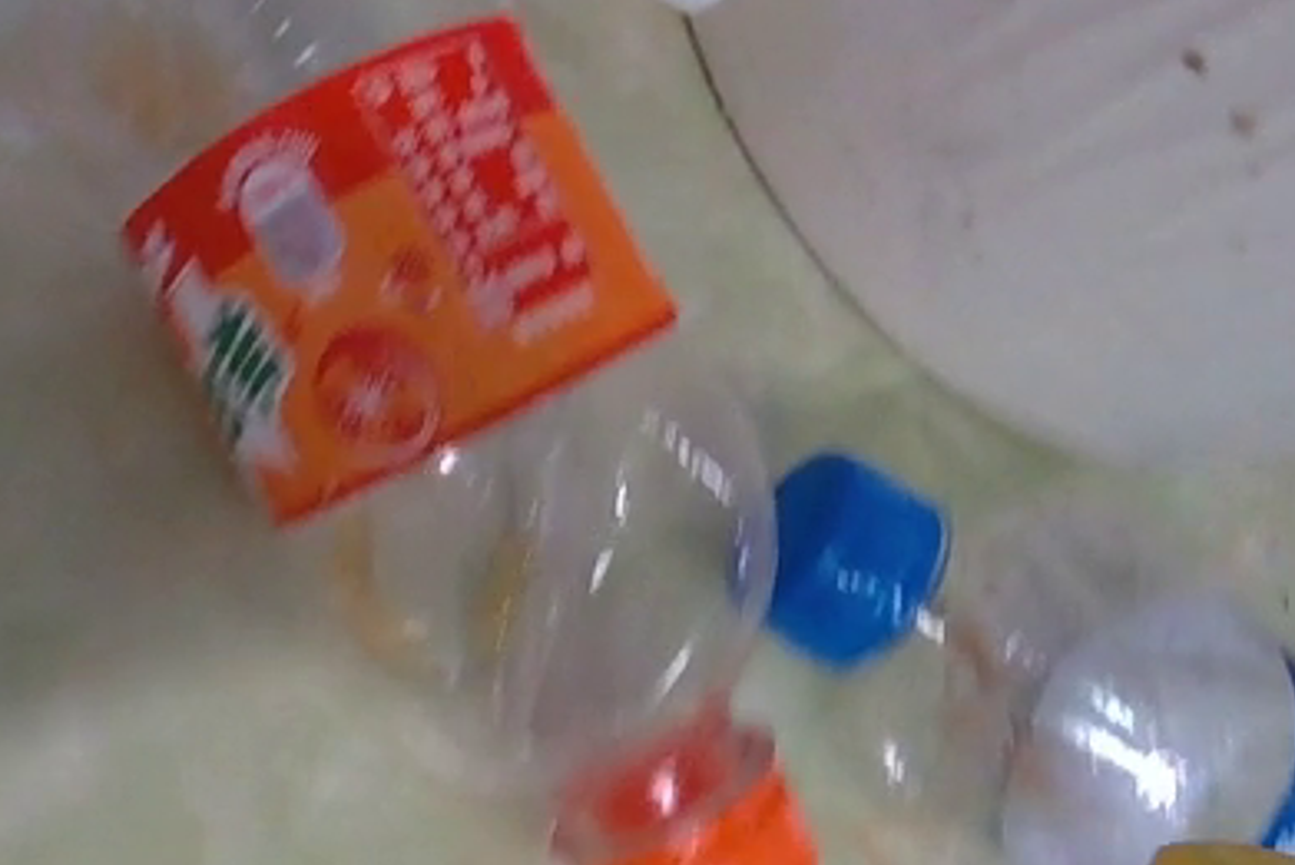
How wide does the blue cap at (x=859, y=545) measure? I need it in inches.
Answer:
Roughly 0.9 inches.
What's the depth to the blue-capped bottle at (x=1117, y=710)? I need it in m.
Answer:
The depth is 0.194 meters.
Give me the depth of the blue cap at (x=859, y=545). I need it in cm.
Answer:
About 18.8 centimeters from the camera.
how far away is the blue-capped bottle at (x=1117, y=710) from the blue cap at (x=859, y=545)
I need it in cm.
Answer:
The distance is about 4.8 centimeters.
